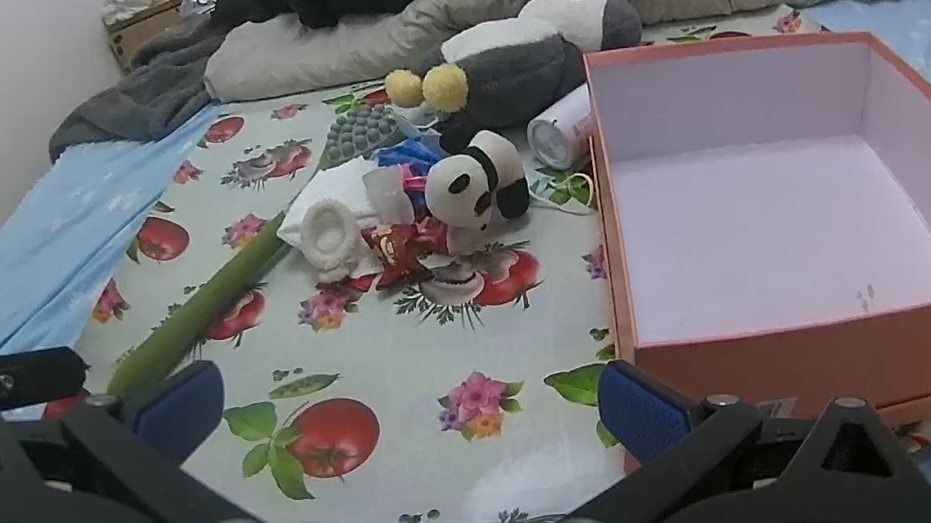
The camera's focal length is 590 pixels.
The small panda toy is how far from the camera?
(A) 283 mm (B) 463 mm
(B)
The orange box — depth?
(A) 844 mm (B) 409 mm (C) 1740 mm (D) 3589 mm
(B)
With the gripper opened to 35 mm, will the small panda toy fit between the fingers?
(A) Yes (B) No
(B)
